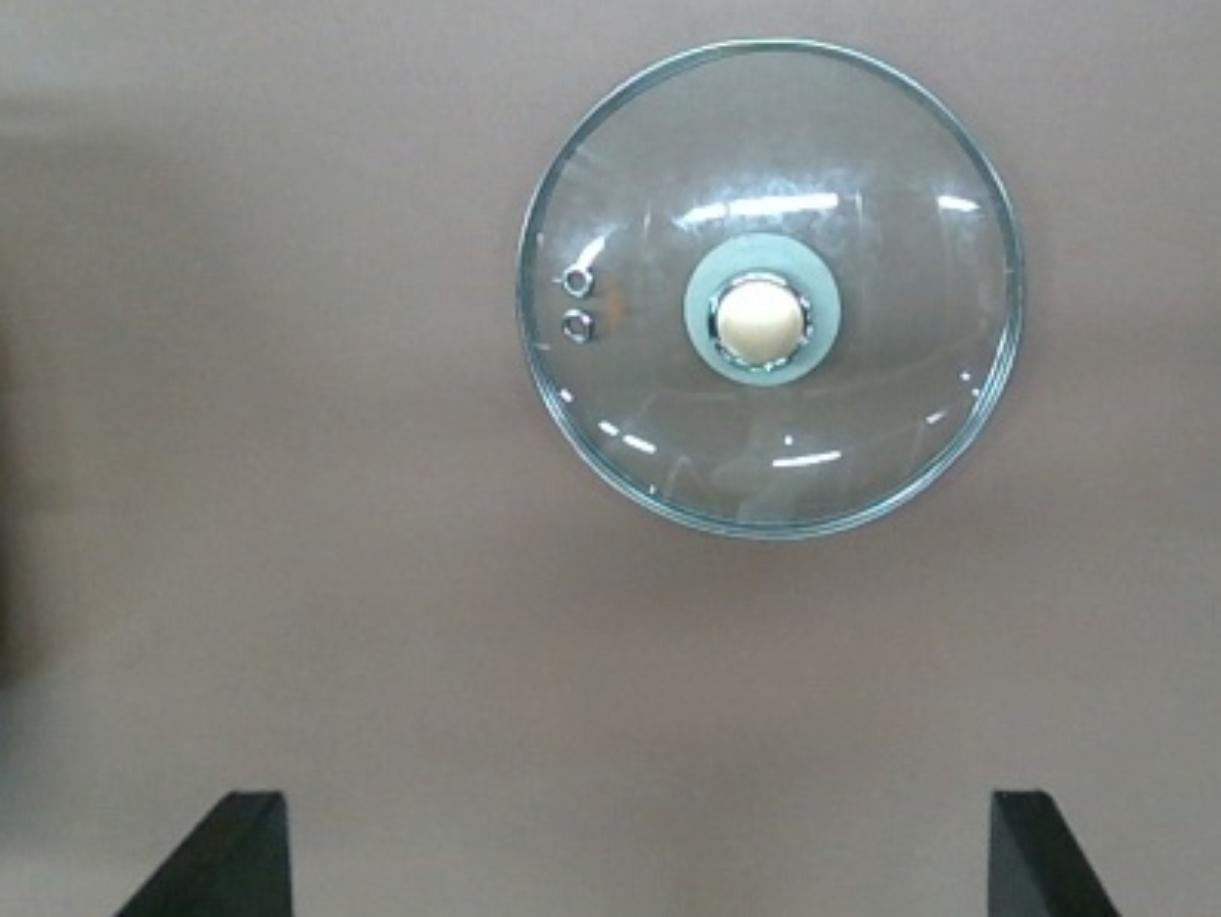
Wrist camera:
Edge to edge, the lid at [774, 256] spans 236 mm.
